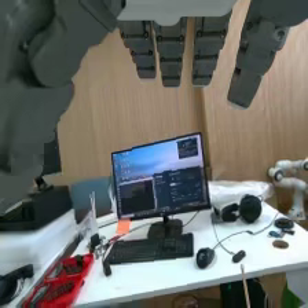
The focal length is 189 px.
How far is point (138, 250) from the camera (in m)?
0.942
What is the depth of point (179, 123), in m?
2.795
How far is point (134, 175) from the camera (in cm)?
111.7
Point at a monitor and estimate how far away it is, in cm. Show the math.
Location: (161, 180)
Edge pixels: (115, 183), (204, 171)
Size in pixels = √((204 - 115)² + (183 - 171)²) = 90 px
Physical size ≈ 52.8 cm
Depth = focal length × physical size / size in pixels = 189 × 52.8 / 90 = 110.9 cm
